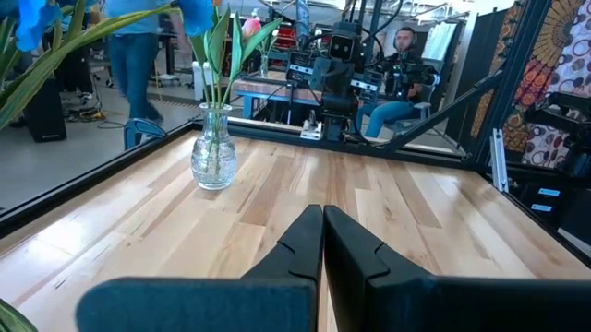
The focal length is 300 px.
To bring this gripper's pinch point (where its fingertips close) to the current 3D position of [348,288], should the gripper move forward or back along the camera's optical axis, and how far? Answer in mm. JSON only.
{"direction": "back", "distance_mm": 36}

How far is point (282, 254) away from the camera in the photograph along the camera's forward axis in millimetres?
68

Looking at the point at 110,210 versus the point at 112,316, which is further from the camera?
the point at 110,210

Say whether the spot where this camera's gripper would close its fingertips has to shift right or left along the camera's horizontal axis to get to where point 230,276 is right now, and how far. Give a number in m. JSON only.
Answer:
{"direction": "left", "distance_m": 0.082}

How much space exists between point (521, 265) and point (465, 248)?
0.226 ft

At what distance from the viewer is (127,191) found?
45.8 cm

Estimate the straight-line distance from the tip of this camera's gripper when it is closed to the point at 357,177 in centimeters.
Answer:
51.8

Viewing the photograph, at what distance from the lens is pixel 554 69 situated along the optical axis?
2.46m

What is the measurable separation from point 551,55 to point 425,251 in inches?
119.77

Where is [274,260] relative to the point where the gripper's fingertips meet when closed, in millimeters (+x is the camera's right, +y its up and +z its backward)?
(-15, -1, 44)

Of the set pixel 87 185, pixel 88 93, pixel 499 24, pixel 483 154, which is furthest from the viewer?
pixel 88 93

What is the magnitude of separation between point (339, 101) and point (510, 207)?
0.41 m

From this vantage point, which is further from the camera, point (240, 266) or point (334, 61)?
point (334, 61)

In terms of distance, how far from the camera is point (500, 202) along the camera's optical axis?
0.58 m

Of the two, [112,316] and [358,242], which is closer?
[112,316]

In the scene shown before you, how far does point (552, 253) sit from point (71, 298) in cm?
60.5

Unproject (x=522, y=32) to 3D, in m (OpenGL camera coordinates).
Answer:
(0.469, 0.285, -0.618)

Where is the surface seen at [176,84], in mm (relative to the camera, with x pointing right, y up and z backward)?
(-2290, 1607, -5663)

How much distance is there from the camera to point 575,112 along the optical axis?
2.561 feet

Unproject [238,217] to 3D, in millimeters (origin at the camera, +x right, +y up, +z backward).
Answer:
(-84, -69, -431)

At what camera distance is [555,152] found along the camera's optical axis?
2503mm

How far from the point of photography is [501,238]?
458mm

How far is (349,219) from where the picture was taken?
9.2 centimetres

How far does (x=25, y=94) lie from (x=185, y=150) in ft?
1.67

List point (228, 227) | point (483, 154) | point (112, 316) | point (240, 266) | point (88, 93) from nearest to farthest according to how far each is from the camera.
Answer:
point (112, 316) → point (240, 266) → point (228, 227) → point (483, 154) → point (88, 93)

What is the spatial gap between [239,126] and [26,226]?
0.53 metres

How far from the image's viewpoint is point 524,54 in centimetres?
62.7
